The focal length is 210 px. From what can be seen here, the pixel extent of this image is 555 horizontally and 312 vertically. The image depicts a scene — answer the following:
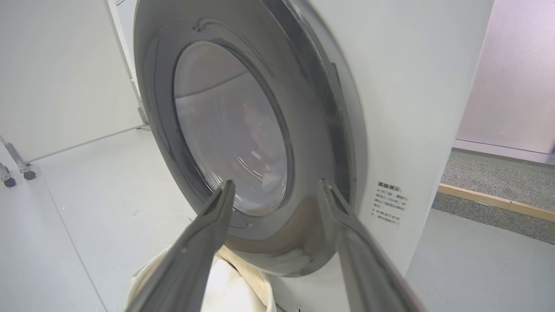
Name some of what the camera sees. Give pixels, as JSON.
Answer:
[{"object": "door", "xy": [312, 173]}]

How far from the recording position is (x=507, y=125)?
657 millimetres
